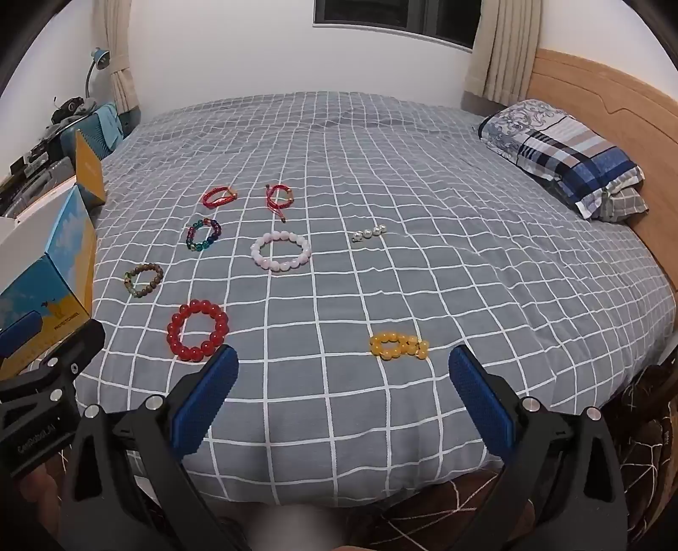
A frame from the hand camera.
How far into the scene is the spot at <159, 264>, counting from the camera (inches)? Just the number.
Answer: 11.5
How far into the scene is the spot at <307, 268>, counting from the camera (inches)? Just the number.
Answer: 12.0
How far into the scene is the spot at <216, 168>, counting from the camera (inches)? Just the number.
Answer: 20.7
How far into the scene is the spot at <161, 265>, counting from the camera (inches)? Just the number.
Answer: 11.5
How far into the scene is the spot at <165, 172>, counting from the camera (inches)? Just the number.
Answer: 20.9
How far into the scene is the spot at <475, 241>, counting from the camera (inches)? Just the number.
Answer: 14.5
